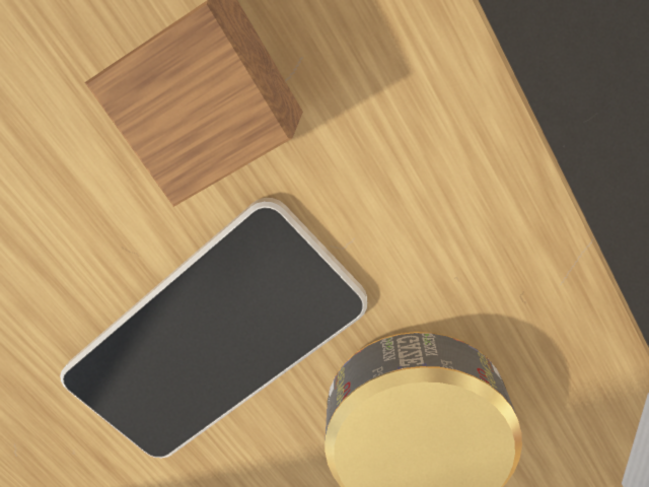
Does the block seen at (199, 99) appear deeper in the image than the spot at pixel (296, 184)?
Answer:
no
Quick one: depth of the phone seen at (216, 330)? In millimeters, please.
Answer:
It's 256 millimeters away.
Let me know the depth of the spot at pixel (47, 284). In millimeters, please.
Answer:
Roughly 260 millimeters from the viewpoint.
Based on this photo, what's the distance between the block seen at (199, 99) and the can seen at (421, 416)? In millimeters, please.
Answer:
Best guess: 153 millimeters.
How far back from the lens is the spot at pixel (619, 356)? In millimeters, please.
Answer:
263 millimeters.
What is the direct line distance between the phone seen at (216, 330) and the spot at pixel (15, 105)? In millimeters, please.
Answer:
It comes to 123 millimeters.
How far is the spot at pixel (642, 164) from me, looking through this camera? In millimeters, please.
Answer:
867 millimeters, roughly.
